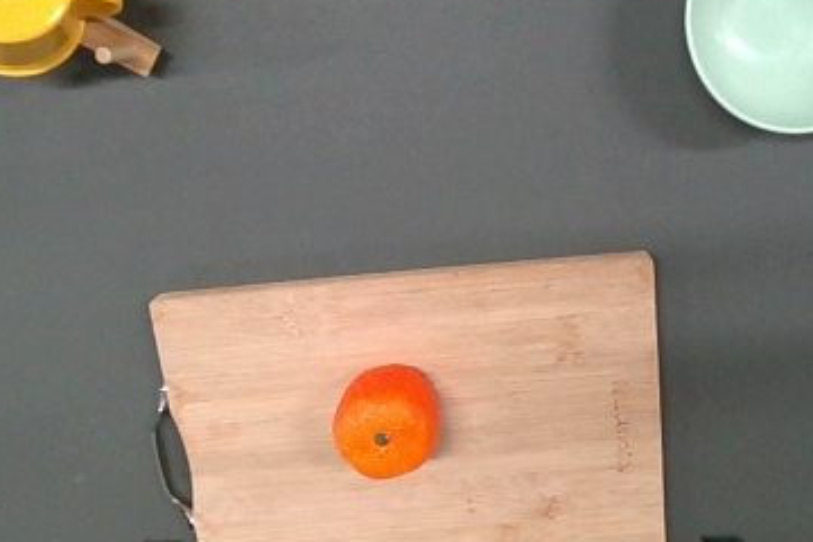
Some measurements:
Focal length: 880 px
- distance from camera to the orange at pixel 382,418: 536 millimetres.
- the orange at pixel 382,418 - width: 68 millimetres.
